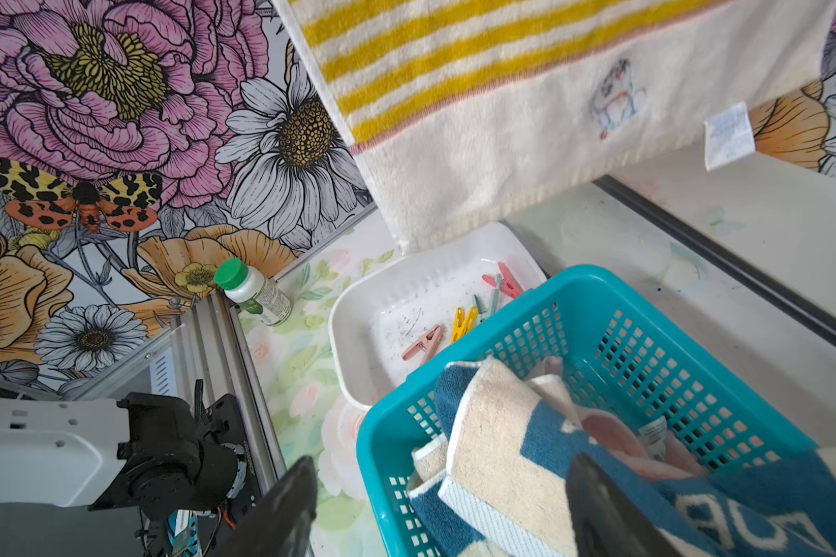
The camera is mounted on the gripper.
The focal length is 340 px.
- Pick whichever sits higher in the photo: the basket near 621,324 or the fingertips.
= the basket near 621,324
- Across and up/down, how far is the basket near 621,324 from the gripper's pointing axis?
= 15.5 cm to the right; 8.2 cm down
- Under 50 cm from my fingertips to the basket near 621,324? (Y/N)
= Y
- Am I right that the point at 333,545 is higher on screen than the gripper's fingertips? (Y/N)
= N
